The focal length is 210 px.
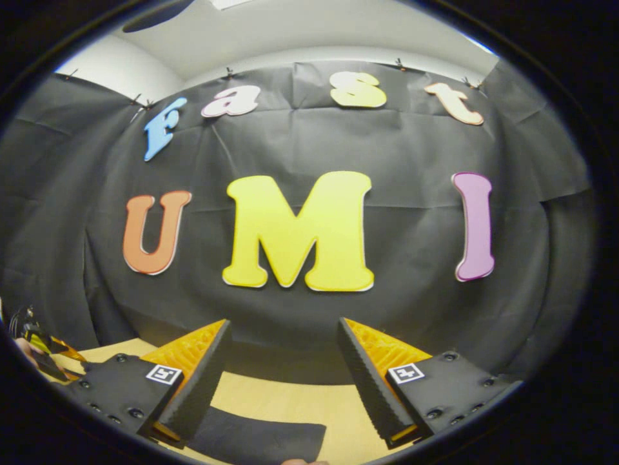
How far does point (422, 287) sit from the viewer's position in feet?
1.411

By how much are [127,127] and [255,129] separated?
84.7 centimetres

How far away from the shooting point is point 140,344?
18.56 inches

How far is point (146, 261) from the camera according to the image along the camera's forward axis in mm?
516

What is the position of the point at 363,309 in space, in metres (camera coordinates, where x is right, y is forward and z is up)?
(0.130, 0.441, -0.199)

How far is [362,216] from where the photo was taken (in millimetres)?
474

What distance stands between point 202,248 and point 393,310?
520 mm

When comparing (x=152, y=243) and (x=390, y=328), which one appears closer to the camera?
(x=390, y=328)

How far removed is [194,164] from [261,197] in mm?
296

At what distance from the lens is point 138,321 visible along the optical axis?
0.495 m

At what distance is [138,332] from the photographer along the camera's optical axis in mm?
503

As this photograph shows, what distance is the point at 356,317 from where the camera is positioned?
1.445 ft

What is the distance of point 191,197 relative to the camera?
21.13 inches

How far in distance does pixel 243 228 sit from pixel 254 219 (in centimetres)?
3.9

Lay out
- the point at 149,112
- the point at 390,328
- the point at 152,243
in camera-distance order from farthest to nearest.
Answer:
the point at 149,112 → the point at 152,243 → the point at 390,328

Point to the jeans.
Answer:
(257, 440)

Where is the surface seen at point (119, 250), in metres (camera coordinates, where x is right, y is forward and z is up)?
(-0.714, 0.535, -0.072)

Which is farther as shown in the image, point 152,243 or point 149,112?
point 149,112
